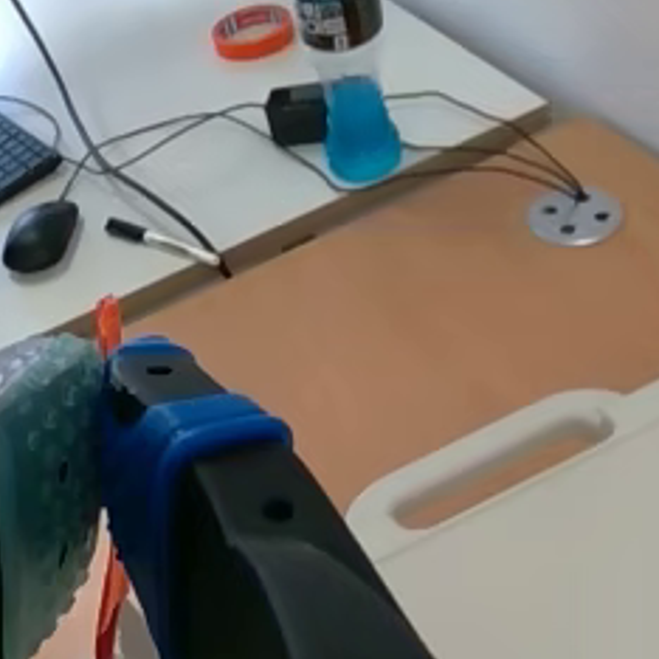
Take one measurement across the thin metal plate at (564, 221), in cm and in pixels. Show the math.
True size ≈ 7.4 cm
Edge pixels: (529, 227), (621, 210)
Size in pixels = √((621 - 529)² + (227 - 210)²) = 94 px
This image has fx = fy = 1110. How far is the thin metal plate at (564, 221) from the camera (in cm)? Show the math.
Depth = focal length · true size / size in pixels = 1110 · 7.4 / 94 = 87.4 cm
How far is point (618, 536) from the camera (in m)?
0.428
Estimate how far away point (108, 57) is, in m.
1.300
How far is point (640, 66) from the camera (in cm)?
90.7
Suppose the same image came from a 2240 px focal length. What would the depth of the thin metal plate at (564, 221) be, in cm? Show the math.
Depth = focal length · true size / size in pixels = 2240 · 7.4 / 94 = 176.3 cm
